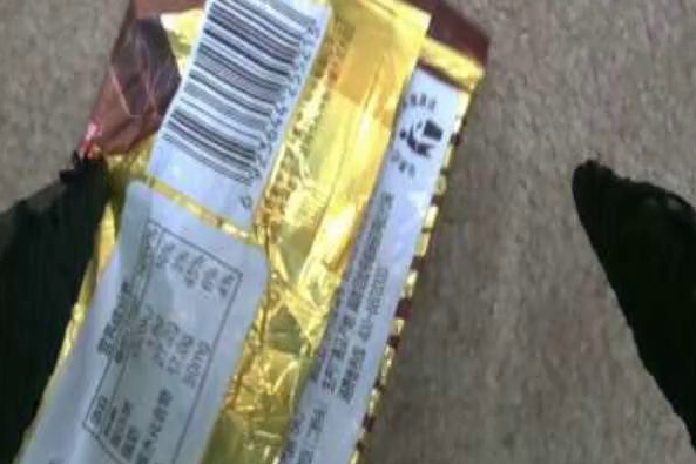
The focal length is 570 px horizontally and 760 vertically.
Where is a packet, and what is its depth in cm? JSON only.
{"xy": [242, 153], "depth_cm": 12.2}
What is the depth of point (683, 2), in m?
0.145
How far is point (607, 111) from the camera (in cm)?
14.2
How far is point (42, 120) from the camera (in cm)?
12.9
